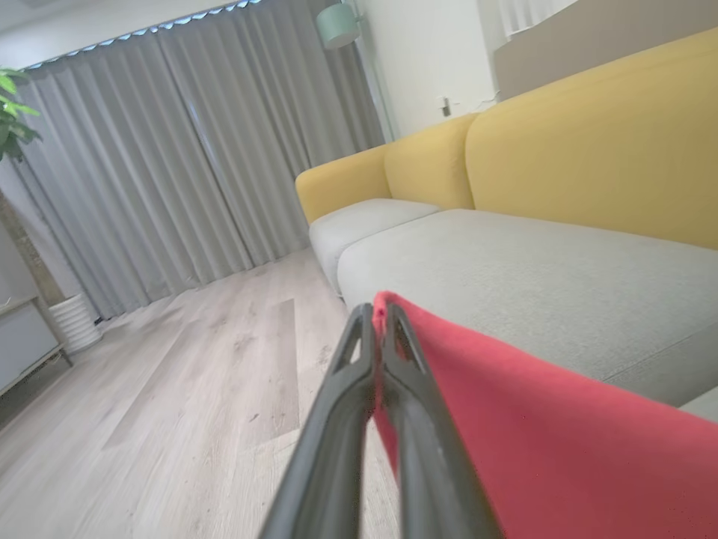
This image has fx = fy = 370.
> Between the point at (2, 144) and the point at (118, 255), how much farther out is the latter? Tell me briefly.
Looks like 1.01m.
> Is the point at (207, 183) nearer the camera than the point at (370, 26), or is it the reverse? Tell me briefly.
The point at (370, 26) sits closer.
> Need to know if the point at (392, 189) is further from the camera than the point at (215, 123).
no
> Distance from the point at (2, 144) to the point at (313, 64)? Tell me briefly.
~2.21m
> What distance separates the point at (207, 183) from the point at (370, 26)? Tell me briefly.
About 1.81m, straight-line.
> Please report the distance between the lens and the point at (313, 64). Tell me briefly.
The depth is 3.16m.
